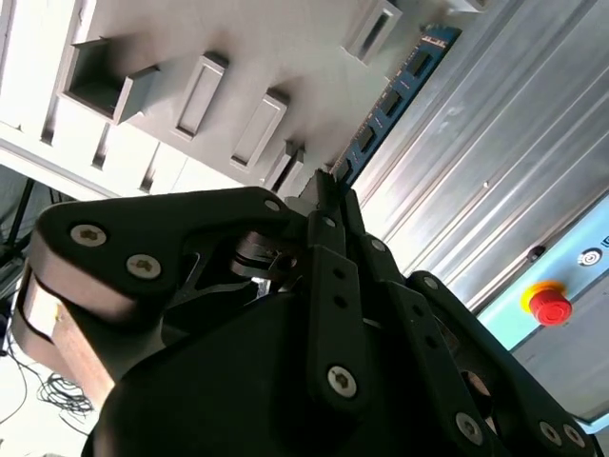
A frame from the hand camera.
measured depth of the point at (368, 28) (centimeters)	22
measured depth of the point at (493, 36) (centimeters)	25
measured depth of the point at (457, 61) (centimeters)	25
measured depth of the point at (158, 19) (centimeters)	24
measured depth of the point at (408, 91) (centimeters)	14
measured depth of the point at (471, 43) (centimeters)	25
